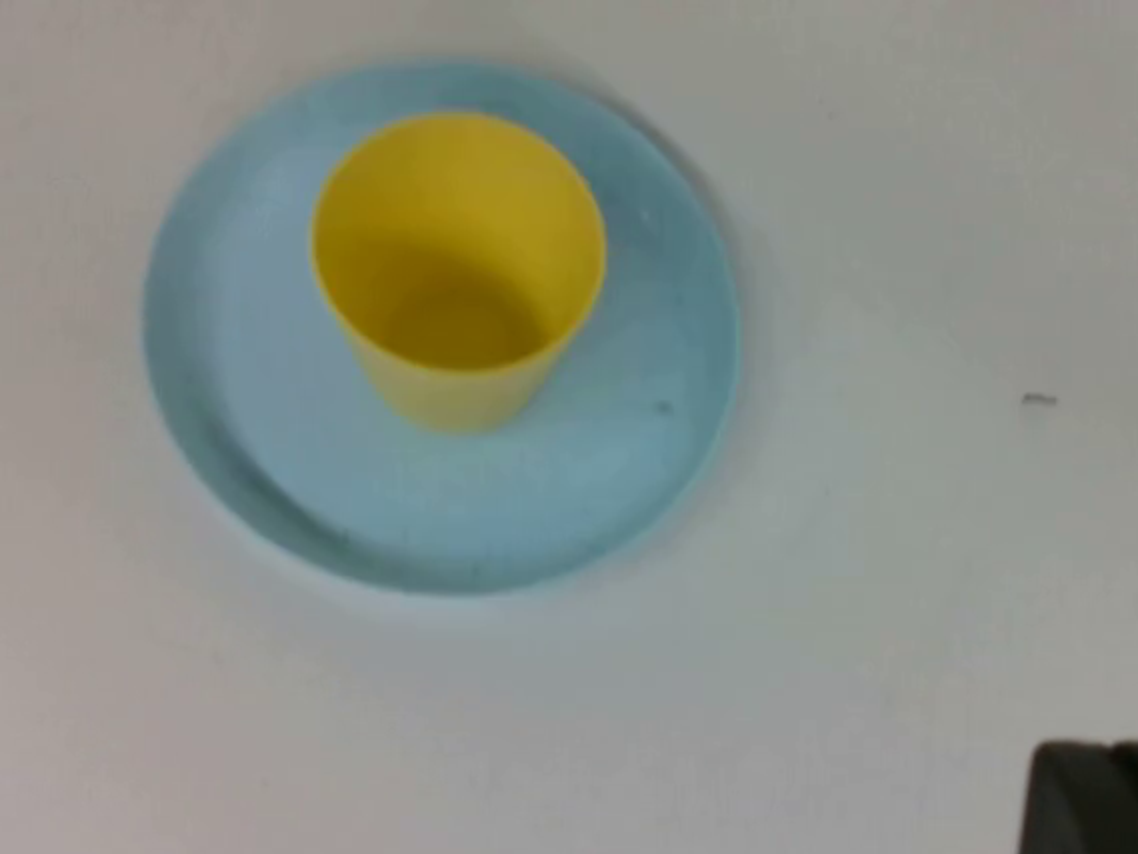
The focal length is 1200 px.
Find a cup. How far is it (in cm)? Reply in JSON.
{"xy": [461, 251], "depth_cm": 40.7}
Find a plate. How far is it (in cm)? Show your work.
Position in the image: (393, 505)
Edge pixels: (145, 327), (739, 327)
Apparent size = 739 - 145 = 594 px
Real size ≈ 20.2 cm
Depth = focal length × real size / apparent size = 1200 × 20.2 / 594 = 40.8 cm
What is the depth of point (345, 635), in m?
0.39
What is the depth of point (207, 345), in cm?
40.4
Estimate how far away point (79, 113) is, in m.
0.43
